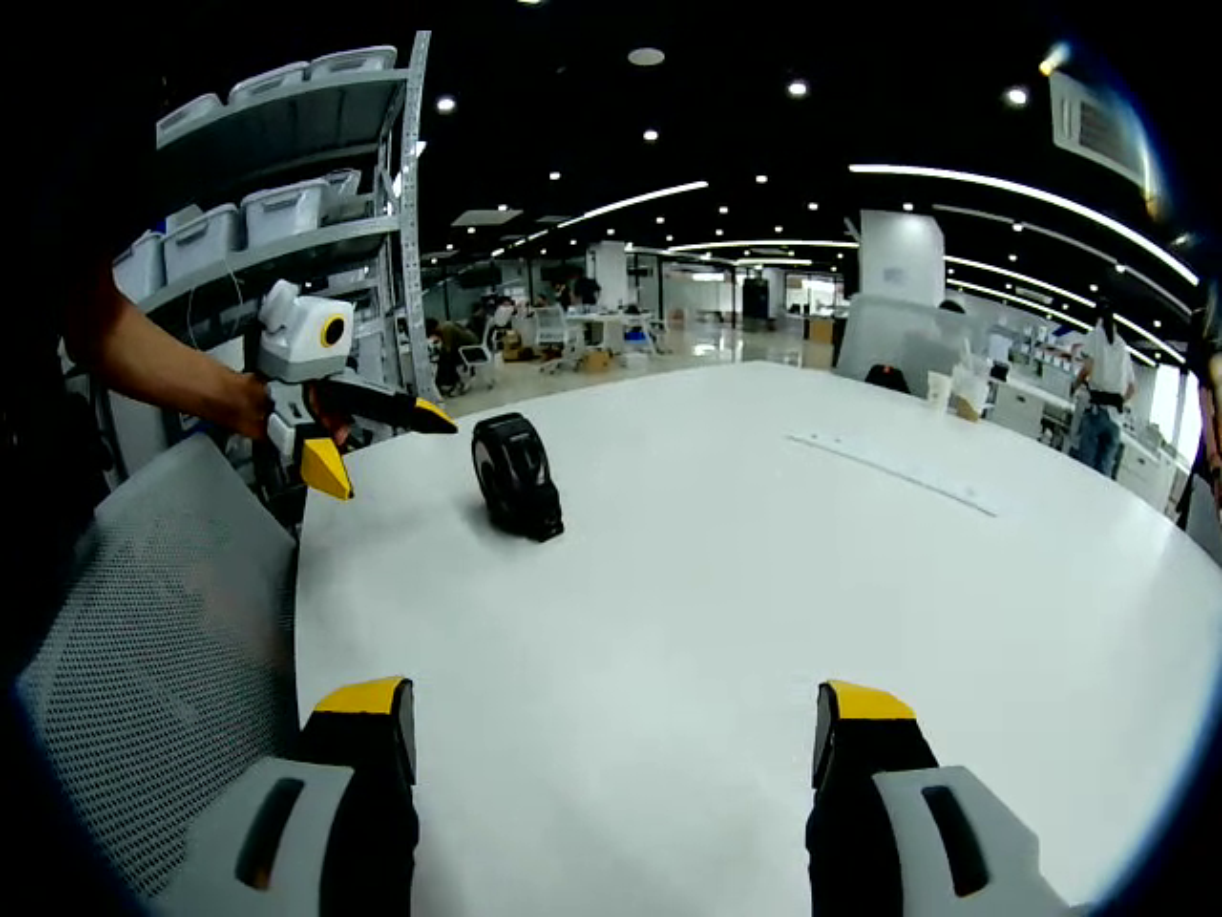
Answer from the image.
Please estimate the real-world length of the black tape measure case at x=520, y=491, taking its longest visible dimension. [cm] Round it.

about 10 centimeters

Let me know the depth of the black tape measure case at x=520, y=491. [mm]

about 302 millimeters

